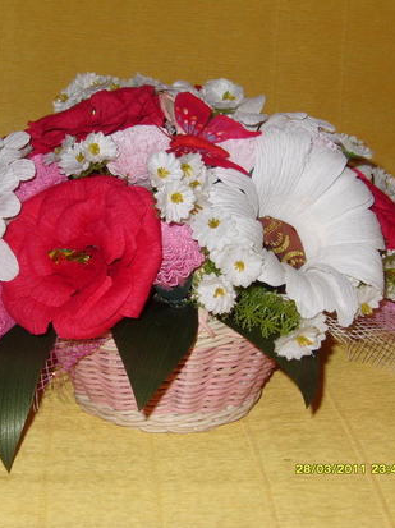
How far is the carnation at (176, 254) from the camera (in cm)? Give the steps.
Edges: (165, 222), (165, 288)
Real size ≈ 4.1 cm
Apparent size = 288 − 222 = 66 px
Focal length ≈ 1300 px
Distance = focal length × real size ÷ apparent size = 1300 × 4.1 ÷ 66 = 80.8 cm
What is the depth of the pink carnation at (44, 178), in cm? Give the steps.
Edges: (15, 193), (60, 170)
Real size ≈ 3.2 cm
Apparent size = √((60 − 15)² + (193 − 170)²) = 51 px
Distance = focal length × real size ÷ apparent size = 1300 × 3.2 ÷ 51 = 81.6 cm
